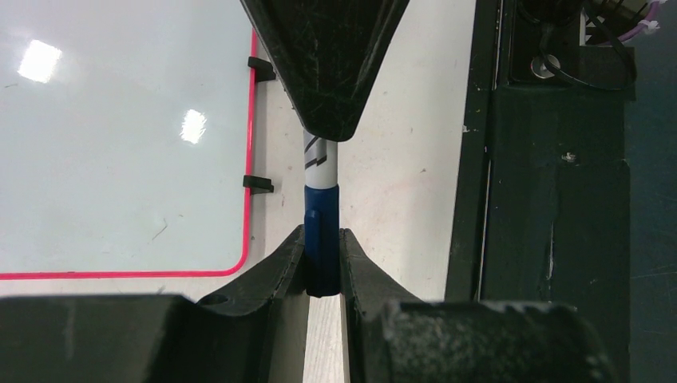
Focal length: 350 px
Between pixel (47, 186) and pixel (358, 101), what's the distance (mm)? about 376 mm
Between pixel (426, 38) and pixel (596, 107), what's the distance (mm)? about 202 mm
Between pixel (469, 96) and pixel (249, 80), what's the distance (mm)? about 261 mm
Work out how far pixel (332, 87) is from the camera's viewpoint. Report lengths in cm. about 8.4 cm
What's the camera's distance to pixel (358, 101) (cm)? about 8.7 cm
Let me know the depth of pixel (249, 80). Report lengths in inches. about 16.4 in
